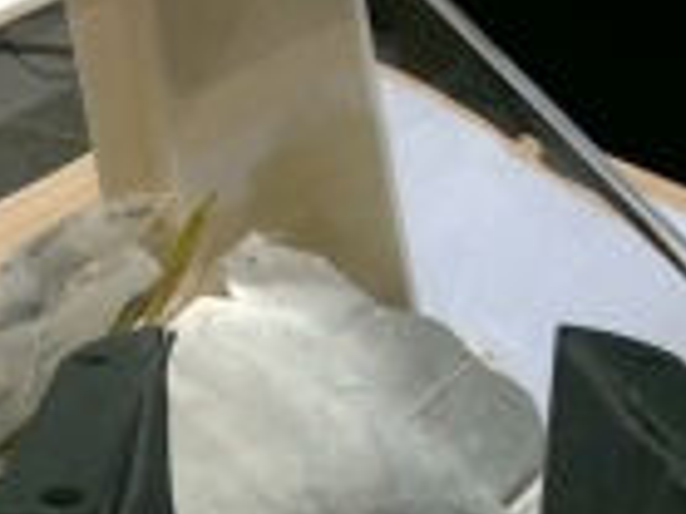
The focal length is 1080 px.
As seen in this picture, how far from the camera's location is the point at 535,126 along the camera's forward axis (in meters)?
0.17

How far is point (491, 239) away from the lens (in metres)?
0.20

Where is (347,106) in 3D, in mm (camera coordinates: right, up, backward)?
(1, 27, -197)

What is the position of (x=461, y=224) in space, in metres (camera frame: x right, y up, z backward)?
(0.021, 0.006, -0.200)

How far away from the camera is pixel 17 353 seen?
0.549 feet

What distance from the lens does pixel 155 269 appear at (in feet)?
0.64

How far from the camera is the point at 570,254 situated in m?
0.18

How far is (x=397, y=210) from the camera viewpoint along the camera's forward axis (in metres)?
0.20

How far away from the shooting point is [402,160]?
20.2cm

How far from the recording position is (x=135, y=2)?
0.727ft

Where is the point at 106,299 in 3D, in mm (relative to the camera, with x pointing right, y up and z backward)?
(-42, -7, -185)

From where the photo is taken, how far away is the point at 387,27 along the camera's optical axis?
18.4cm
